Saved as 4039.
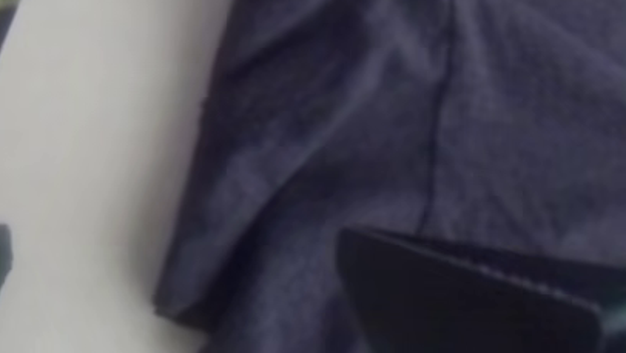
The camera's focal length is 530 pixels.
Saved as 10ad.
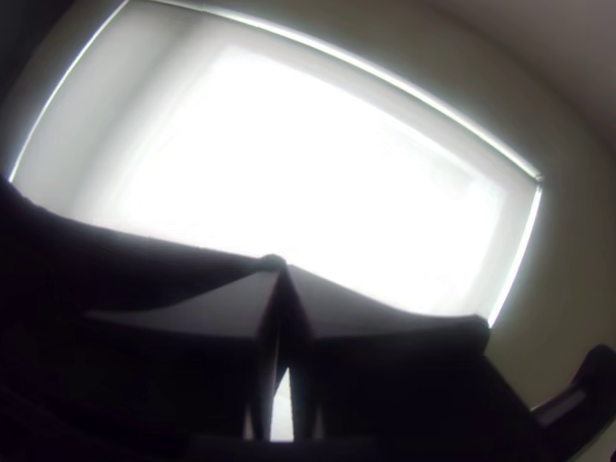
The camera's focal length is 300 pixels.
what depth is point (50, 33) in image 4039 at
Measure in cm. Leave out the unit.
19.5
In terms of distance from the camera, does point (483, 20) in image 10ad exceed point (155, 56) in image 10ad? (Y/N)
N
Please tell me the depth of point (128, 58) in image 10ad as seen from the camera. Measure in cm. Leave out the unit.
80.8
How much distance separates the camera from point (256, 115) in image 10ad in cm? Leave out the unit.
78.0
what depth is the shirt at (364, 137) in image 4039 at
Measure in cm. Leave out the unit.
19.9
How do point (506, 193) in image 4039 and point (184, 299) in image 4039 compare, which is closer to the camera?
point (184, 299) in image 4039
